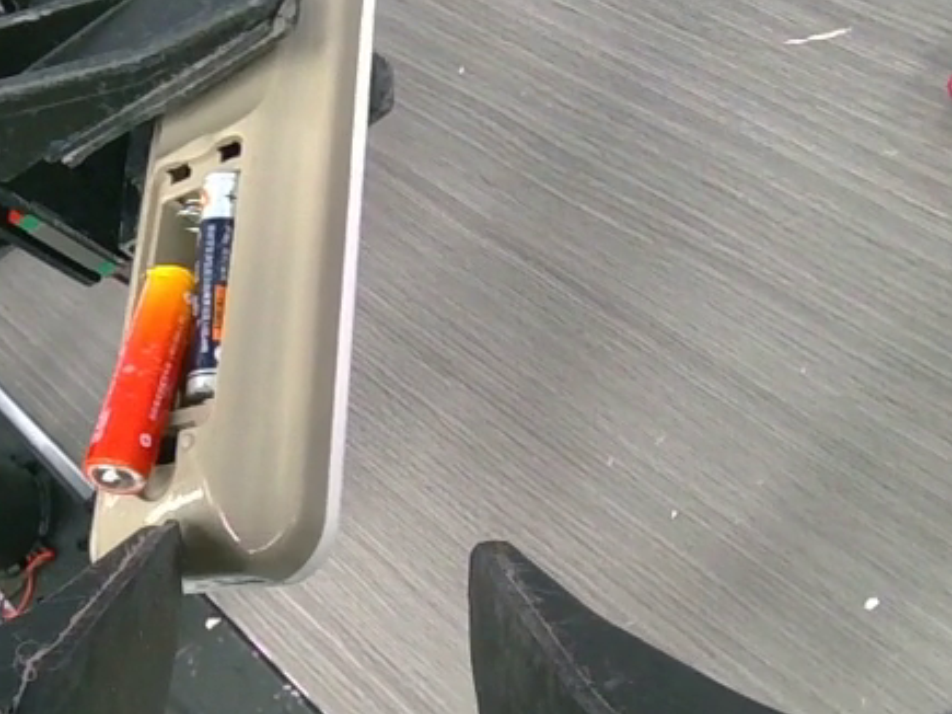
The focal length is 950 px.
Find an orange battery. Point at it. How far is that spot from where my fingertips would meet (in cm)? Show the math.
Where the fingertips would meet: pixel (320, 557), depth ≈ 14.9 cm
Orange battery: pixel (138, 404), depth ≈ 16.1 cm
Forward = object depth - fingertip depth = 16.1 - 14.9 = 1.2 cm
Right of the fingertips ≈ -3.1 cm
Down from the fingertips ≈ -2.5 cm
Total distance = sqrt(forward^2 + right^2 + down^2) = sqrt(1.2^2 + (-3.1)^2 + (-2.5)^2) = 4.2 cm
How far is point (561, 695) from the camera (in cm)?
8.7
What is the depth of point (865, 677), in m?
0.362
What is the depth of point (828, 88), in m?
0.399
